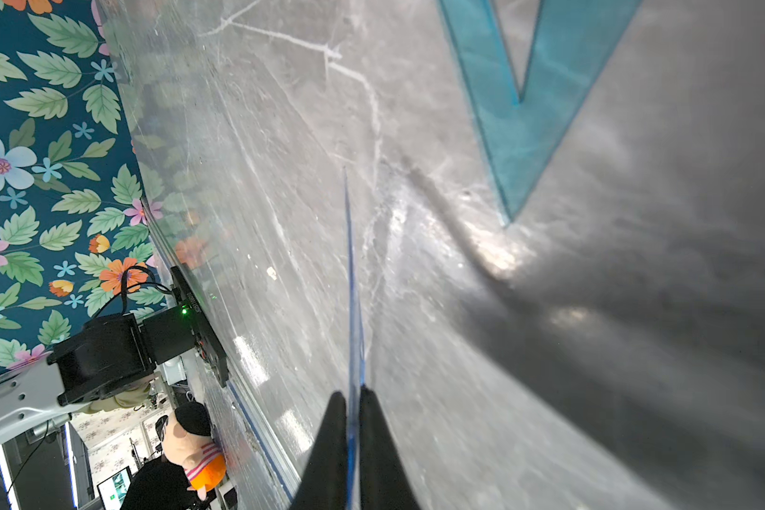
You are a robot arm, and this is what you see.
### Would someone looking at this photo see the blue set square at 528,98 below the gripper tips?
no

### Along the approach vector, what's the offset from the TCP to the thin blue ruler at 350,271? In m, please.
about 0.055 meters

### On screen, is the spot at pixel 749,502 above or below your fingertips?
below

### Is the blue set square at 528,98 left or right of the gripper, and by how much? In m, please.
right by 0.040 meters

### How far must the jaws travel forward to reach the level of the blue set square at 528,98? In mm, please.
about 13 millimeters

